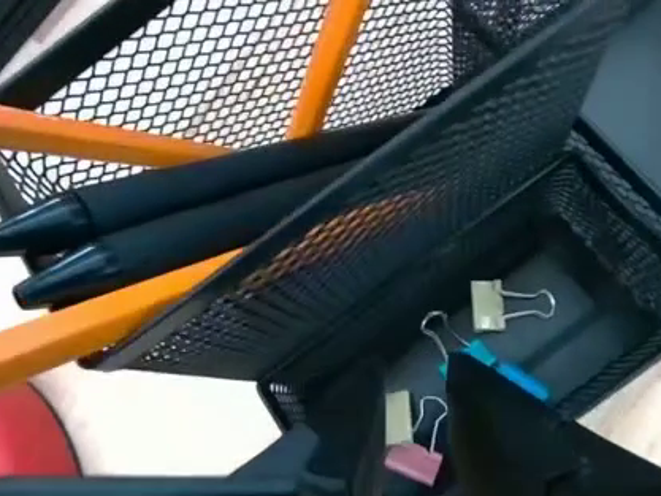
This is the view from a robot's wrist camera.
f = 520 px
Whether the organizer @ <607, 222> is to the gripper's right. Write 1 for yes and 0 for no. 1
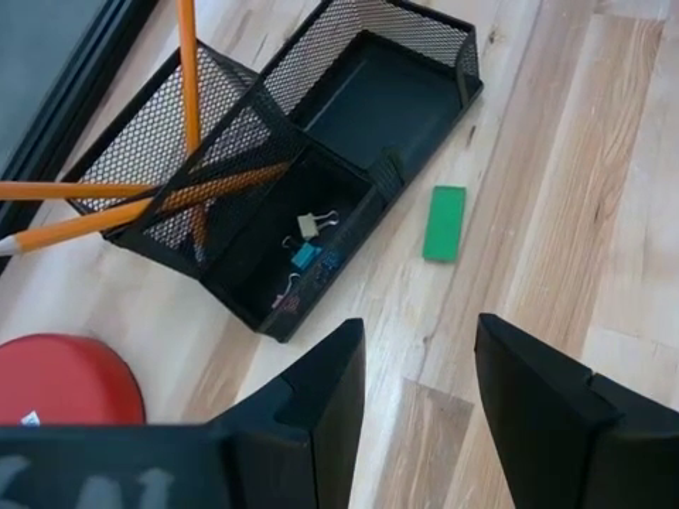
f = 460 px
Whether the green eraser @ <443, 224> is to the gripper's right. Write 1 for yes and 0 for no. 1
